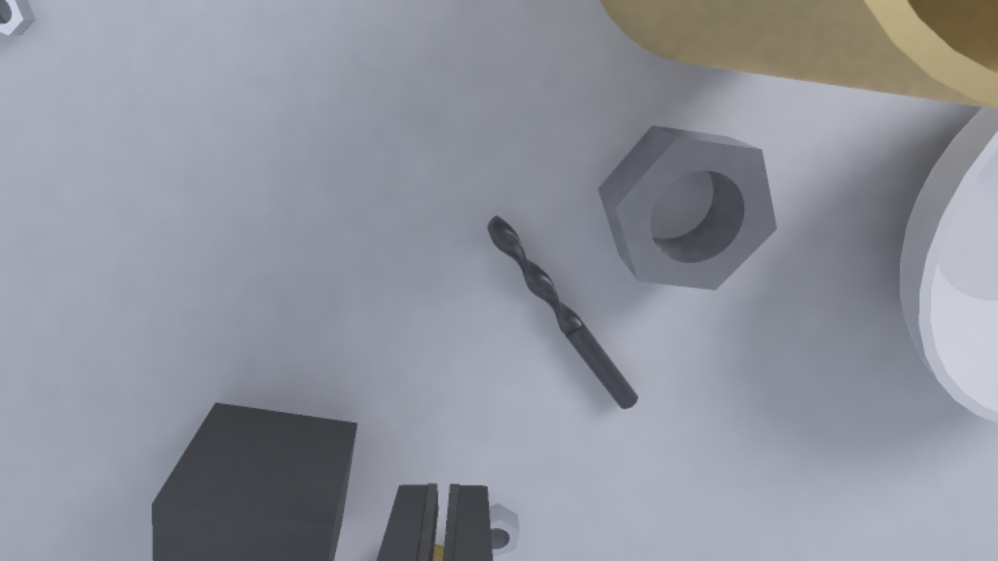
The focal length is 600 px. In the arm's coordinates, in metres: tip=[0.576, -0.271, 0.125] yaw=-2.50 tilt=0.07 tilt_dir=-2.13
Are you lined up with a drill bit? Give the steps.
Drill bit: at (564, 315)
Spot straight below the gripper: (445, 346)
Error right in the image ≈ 0.037 m
Error up in the image ≈ 0.012 m
Image right, in the arm's axes = (cos(yaw), sin(yaw)) = (cos(-2.50), sin(-2.50)) = (-0.801, -0.598)
Image up, in the arm's axes = (-sin(yaw), cos(yaw)) = (0.598, -0.801)
Move = error right × image right + error up × image up = 0.037 × (-0.801, -0.598) + 0.012 × (0.598, -0.801) = (-0.022, -0.032) m
Goal = tip + move = (0.576, -0.271) + (-0.022, -0.032) = (0.554, -0.303) m
Distance to move = √((-0.022)² + (-0.032)²) = 0.039 m
Lined up (within 0.02 m)? 0.039 ≥ 0.02, so no
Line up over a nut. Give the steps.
Nut: at (506, 535)
Spot straight below the gripper: (445, 346)
Error right in the image ≈ 0.021 m
Error up in the image ≈ -0.078 m
Image right, in the arm's axes = (cos(yaw), sin(yaw)) = (cos(-2.50), sin(-2.50)) = (-0.801, -0.598)
Image up, in the arm's axes = (-sin(yaw), cos(yaw)) = (0.598, -0.801)
Move = error right × image right + error up × image up = 0.021 × (-0.801, -0.598) + (-0.078) × (0.598, -0.801) = (-0.063, 0.050) m
Goal = tip + move = (0.576, -0.271) + (-0.063, 0.050) = (0.513, -0.221) m
Distance to move = √((-0.063)² + 0.050²) = 0.080 m
Lined up before moving (within 0.02 m)? 0.080 ≥ 0.02, so no
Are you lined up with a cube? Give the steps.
Cube: at (251, 521)
Spot straight below the gripper: (445, 346)
Error right in the image ≈ -0.051 m
Error up in the image ≈ -0.025 m
Image right, in the arm's axes = (cos(yaw), sin(yaw)) = (cos(-2.50), sin(-2.50)) = (-0.801, -0.598)
Image up, in the arm's axes = (-sin(yaw), cos(yaw)) = (0.598, -0.801)
Move = error right × image right + error up × image up = -0.051 × (-0.801, -0.598) + (-0.025) × (0.598, -0.801) = (0.026, 0.051) m
Goal = tip + move = (0.576, -0.271) + (0.026, 0.051) = (0.602, -0.220) m
Distance to move = √(0.026² + 0.051²) = 0.057 m
Lined up (within 0.02 m)? 0.057 ≥ 0.02, so no
